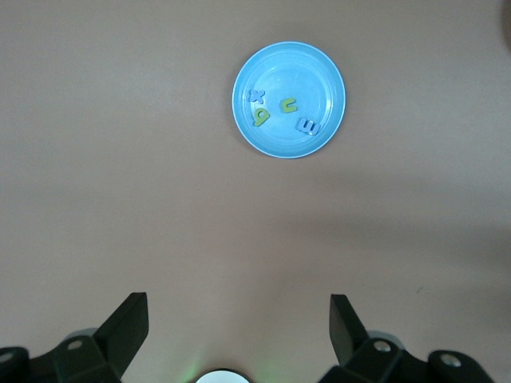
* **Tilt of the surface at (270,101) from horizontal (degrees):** 0
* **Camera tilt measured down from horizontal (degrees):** 79
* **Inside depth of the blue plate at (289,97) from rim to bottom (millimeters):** 20
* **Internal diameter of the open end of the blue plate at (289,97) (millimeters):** 188
